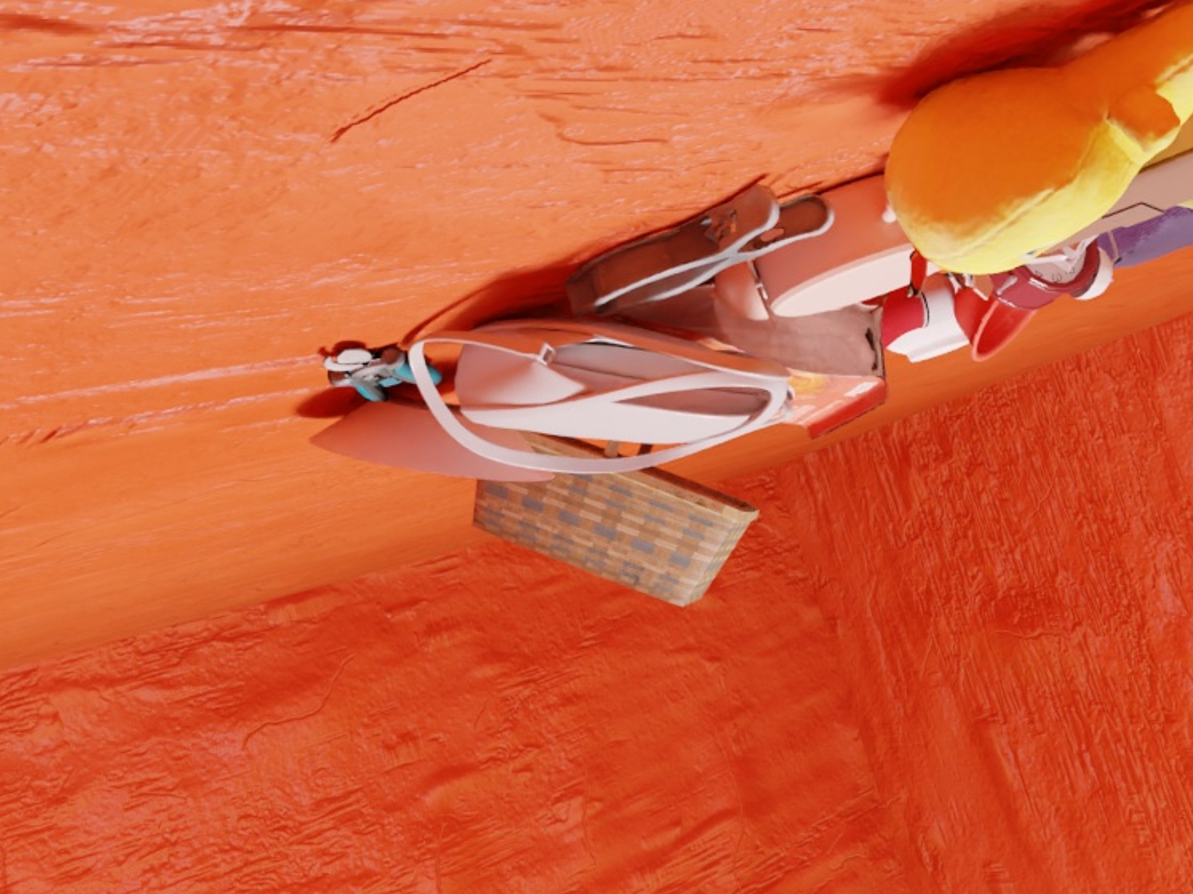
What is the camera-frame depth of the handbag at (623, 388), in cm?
88.3
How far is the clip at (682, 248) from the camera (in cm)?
82.9
